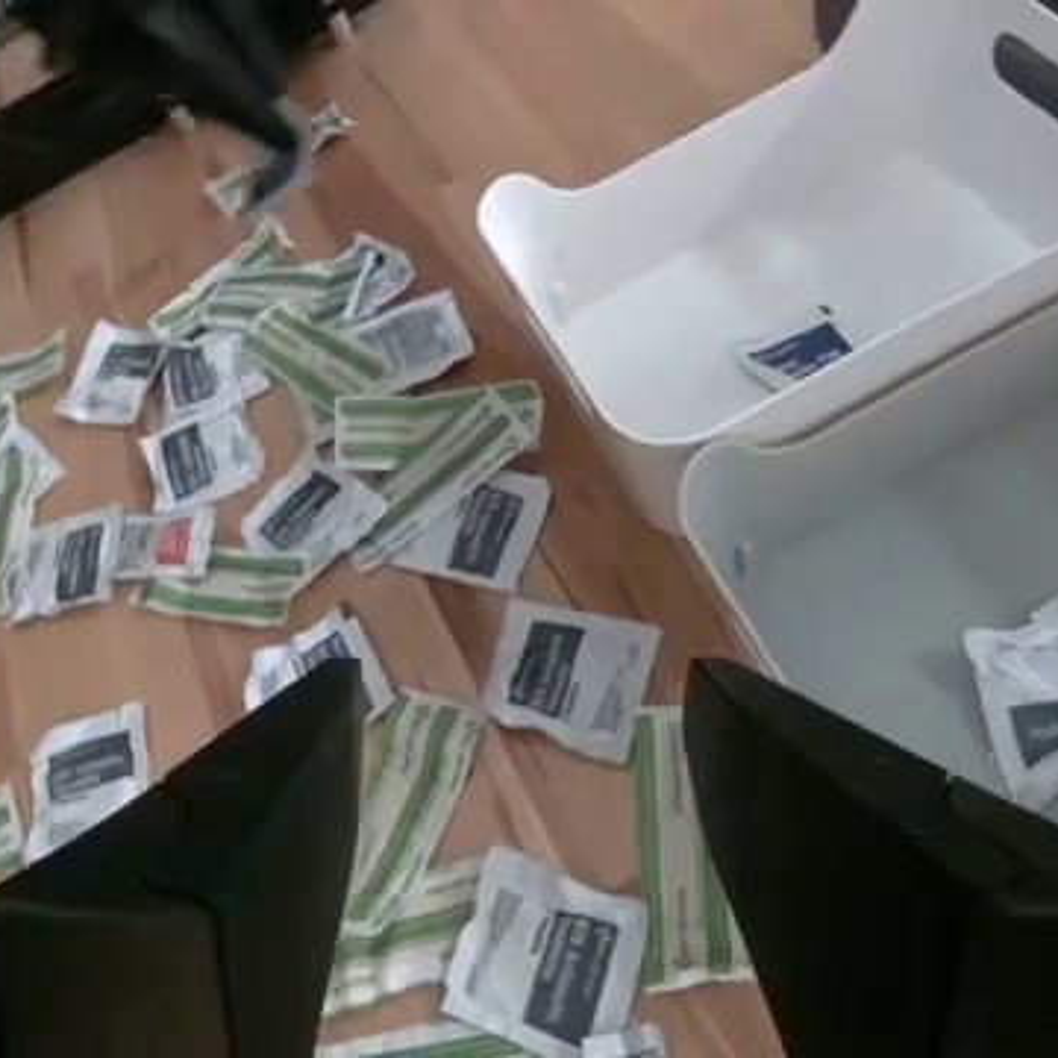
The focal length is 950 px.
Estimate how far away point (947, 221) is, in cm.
37.2
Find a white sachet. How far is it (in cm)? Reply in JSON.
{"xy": [551, 950], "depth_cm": 29.2}
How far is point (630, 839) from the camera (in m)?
0.304
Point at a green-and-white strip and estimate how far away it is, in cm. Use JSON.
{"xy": [695, 938], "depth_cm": 28.3}
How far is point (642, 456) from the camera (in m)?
0.287
